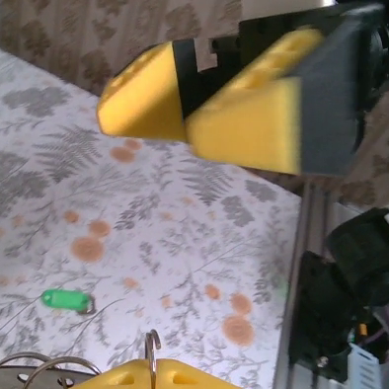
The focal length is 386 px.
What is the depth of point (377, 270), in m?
0.394
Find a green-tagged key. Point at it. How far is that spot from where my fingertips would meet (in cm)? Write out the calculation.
Where the fingertips would meet: pixel (152, 378), depth ≈ 9.4 cm
Green-tagged key: pixel (63, 298), depth ≈ 40.6 cm
Ahead = object depth − fingertip depth = 40.6 − 9.4 = 31.2 cm
Right of the fingertips ≈ -8.8 cm
Down from the fingertips ≈ 3.0 cm
Total distance = √(ahead² + right² + down²) = √(31.2² + (-8.8)² + 3.0²) = 32.6 cm
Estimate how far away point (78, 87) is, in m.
0.734
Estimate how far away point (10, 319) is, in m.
0.378
